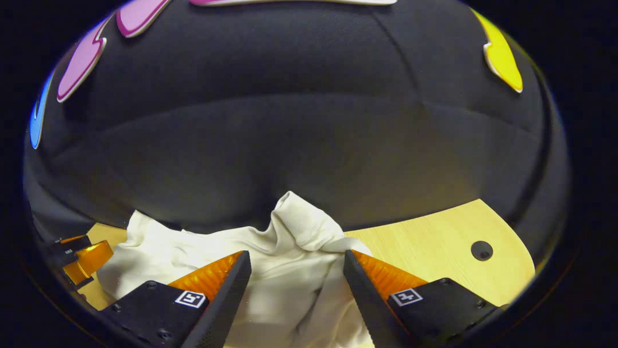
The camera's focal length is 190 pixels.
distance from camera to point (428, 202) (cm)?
28.8
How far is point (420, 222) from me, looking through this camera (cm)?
33.2
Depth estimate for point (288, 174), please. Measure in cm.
20.4
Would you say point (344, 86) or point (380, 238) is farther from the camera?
point (380, 238)
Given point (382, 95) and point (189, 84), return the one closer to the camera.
point (189, 84)
